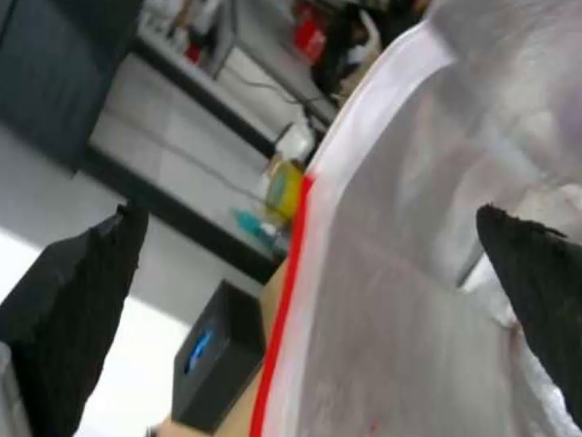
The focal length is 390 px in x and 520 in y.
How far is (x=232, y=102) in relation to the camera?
164.4cm

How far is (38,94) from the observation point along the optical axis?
0.717 metres

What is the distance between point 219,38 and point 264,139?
64.8 centimetres

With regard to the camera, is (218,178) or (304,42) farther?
(304,42)

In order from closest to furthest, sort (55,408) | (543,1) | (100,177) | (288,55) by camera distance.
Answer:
1. (55,408)
2. (543,1)
3. (100,177)
4. (288,55)

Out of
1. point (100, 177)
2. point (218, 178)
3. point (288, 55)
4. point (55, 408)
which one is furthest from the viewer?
point (288, 55)

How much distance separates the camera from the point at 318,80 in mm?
2491

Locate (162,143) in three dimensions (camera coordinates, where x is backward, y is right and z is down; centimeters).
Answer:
(-115.1, -38.6, -16.7)

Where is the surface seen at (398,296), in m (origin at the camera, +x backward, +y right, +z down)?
(-0.301, 0.082, 0.045)

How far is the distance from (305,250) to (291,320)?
0.034 meters

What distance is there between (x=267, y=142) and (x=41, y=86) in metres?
0.894

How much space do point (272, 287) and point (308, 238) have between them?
61.2cm

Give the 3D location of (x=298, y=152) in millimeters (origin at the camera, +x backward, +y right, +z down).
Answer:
(-1258, 23, -159)

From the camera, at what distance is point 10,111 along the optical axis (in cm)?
67.7

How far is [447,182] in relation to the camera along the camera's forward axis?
306 mm

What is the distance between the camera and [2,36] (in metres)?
0.713

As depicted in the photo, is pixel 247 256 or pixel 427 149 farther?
pixel 247 256

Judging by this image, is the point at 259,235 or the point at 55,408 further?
the point at 259,235

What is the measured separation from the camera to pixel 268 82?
6.324 ft

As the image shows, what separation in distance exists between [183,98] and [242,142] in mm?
259

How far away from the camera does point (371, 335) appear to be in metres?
0.279

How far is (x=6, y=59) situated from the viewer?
697 millimetres

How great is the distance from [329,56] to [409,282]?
2349 millimetres
